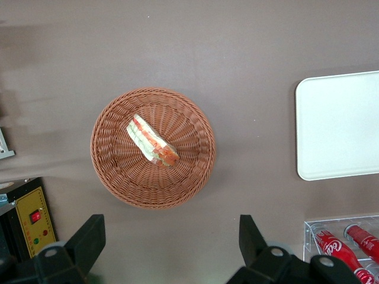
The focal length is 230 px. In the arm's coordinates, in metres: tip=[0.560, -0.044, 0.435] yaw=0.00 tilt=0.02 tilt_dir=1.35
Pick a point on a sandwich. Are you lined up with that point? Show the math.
Sandwich: pixel (152, 141)
Spot straight below the gripper: (184, 141)
Offset right in the picture ≈ -0.066 m
Offset up in the picture ≈ 0.012 m
Picture right, in the arm's axes = (cos(yaw), sin(yaw)) = (cos(0.00), sin(0.00)) = (1.000, 0.000)
Picture up, in the arm's axes = (-sin(yaw), cos(yaw)) = (0.000, 1.000)
Move = offset right × picture right + offset up × picture up = -0.066 × (1.000, 0.000) + 0.012 × (0.000, 1.000) = (-0.066, 0.012) m
Target = tip + move = (0.560, -0.044) + (-0.066, 0.012) = (0.494, -0.032) m
Distance to move = √((-0.066)² + 0.012²) = 0.067 m
Lined up (within 0.02 m)? 0.067 ≥ 0.02, so no
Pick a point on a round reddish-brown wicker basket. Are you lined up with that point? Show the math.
Round reddish-brown wicker basket: pixel (109, 172)
Spot straight below the gripper: (184, 141)
Offset right in the picture ≈ -0.186 m
Offset up in the picture ≈ -0.073 m
Picture right, in the arm's axes = (cos(yaw), sin(yaw)) = (cos(0.00), sin(0.00)) = (1.000, 0.000)
Picture up, in the arm's axes = (-sin(yaw), cos(yaw)) = (0.000, 1.000)
Move = offset right × picture right + offset up × picture up = -0.186 × (1.000, 0.000) + (-0.073) × (0.000, 1.000) = (-0.186, -0.073) m
Target = tip + move = (0.560, -0.044) + (-0.186, -0.073) = (0.374, -0.117) m
Distance to move = √((-0.186)² + (-0.073)²) = 0.200 m
Lined up (within 0.02 m)? 0.200 ≥ 0.02, so no
